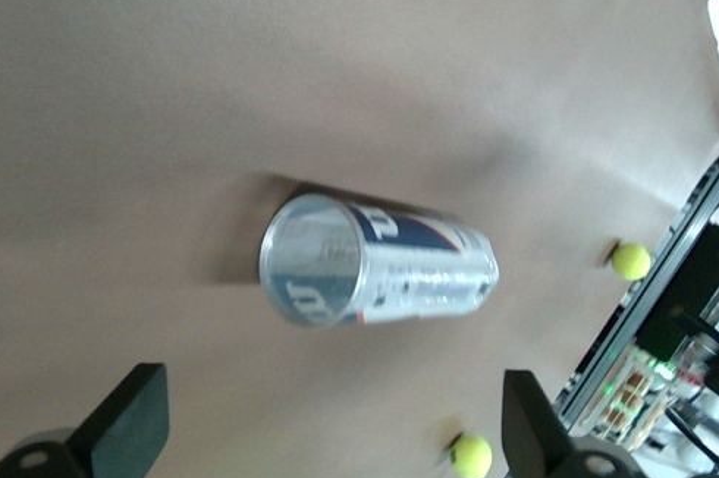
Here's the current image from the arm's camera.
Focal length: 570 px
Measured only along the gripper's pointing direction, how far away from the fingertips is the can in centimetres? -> approx. 19.6 centimetres
